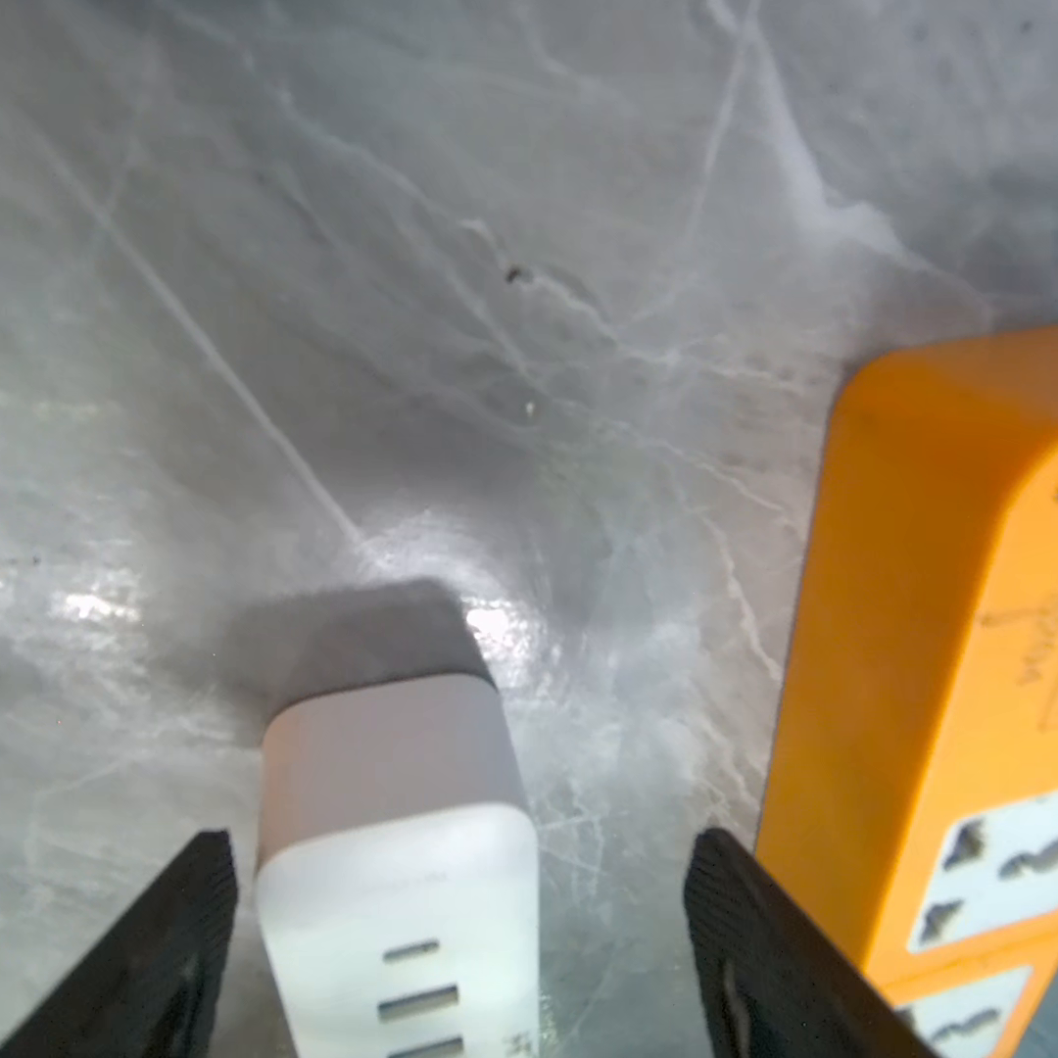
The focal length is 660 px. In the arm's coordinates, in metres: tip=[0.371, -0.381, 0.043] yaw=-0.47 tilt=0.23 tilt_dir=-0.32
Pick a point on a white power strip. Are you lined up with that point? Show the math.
White power strip: at (403, 833)
Going straight down, the gripper lands at: (466, 866)
Gap right in the picture ~ -0.010 m
Gap up in the picture ~ 0.011 m
Picture right, in the arm's axes = (cos(yaw), sin(yaw)) = (cos(-0.47), sin(-0.47)) = (0.892, -0.453)
Picture up, in the arm's axes = (-sin(yaw), cos(yaw)) = (0.453, 0.892)
Move = gap right * picture right + gap up * picture up = -0.010 * (0.892, -0.453) + 0.011 * (0.453, 0.892) = (-0.004, 0.014) m
Target = tip + move = (0.371, -0.381) + (-0.004, 0.014) = (0.367, -0.367) m
Length of the move = sqrt((-0.004)**2 + 0.014**2) = 0.015 m
Lined up (within 0.02 m)? 0.015 < 0.02, so yes
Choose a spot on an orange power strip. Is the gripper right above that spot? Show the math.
Orange power strip: at (1023, 630)
Going straight down, the gripper lands at: (466, 866)
Gap right in the picture ~ 0.074 m
Gap up in the picture ~ 0.033 m
Picture right, in the arm's axes = (cos(yaw), sin(yaw)) = (cos(-0.47), sin(-0.47)) = (0.892, -0.453)
Picture up, in the arm's axes = (-sin(yaw), cos(yaw)) = (0.453, 0.892)
Move = gap right * picture right + gap up * picture up = 0.074 * (0.892, -0.453) + 0.033 * (0.453, 0.892) = (0.081, -0.004) m
Target = tip + move = (0.371, -0.381) + (0.081, -0.004) = (0.452, -0.385) m
Length of the move = sqrt(0.081**2 + (-0.004)**2) = 0.081 m
Lined up (within 0.02 m)? 0.081 >= 0.02, so no
